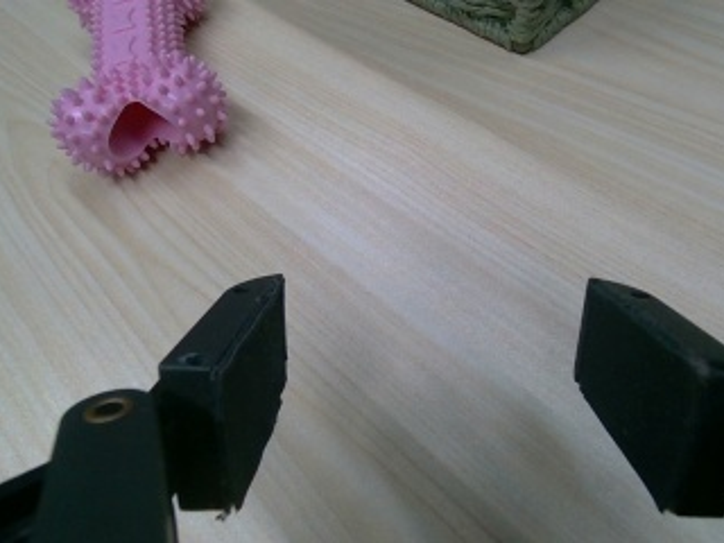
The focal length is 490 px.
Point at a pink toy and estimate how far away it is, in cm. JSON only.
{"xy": [136, 91], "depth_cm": 16.2}
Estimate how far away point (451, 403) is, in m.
0.126
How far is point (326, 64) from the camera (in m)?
0.202
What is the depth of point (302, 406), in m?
0.130
